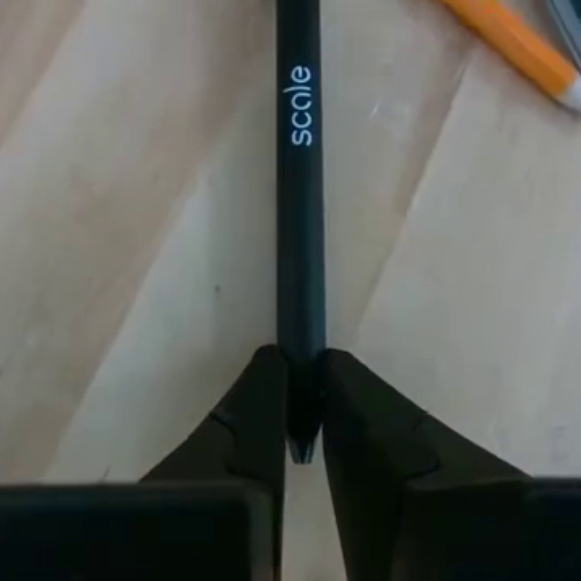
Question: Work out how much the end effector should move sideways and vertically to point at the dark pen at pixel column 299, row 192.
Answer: 0.4 centimeters to the left, 3.8 centimeters up

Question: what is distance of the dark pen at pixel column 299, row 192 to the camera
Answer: 9.8 centimeters

